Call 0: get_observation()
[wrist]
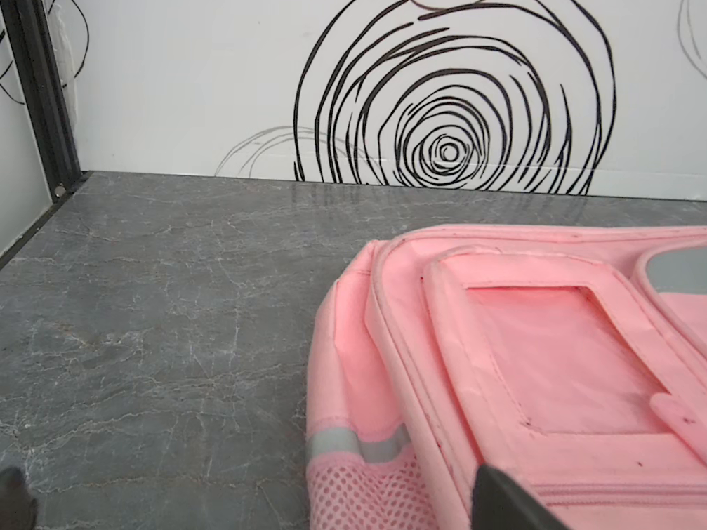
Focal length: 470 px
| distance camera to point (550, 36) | 477 mm. |
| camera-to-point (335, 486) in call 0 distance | 191 mm. |
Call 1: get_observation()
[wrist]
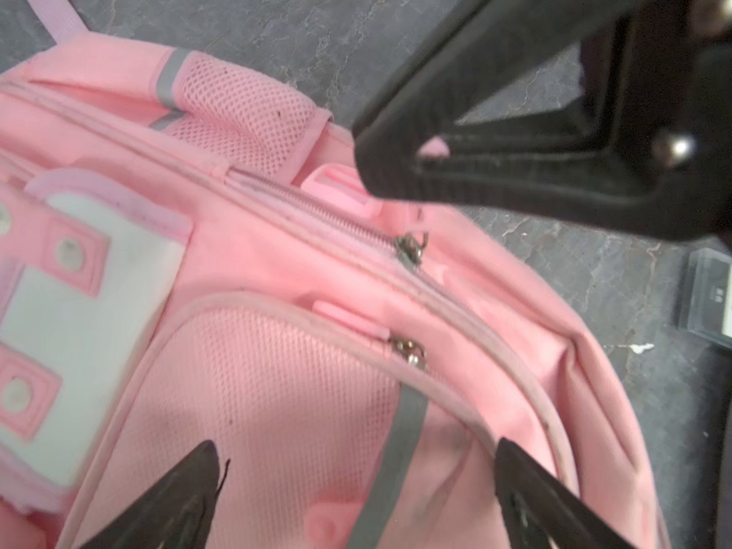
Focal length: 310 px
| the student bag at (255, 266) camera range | 123 mm. |
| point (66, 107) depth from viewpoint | 146 mm. |
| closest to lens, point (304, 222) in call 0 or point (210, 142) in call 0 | Point (304, 222) in call 0. |
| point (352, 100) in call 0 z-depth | 497 mm. |
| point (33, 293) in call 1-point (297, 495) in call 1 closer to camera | Point (297, 495) in call 1. |
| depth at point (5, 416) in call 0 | 236 mm. |
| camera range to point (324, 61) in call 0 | 475 mm. |
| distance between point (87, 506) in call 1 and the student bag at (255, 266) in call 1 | 103 mm. |
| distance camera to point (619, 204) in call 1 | 69 mm. |
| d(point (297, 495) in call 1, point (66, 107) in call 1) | 196 mm. |
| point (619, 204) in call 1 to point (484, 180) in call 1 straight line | 29 mm. |
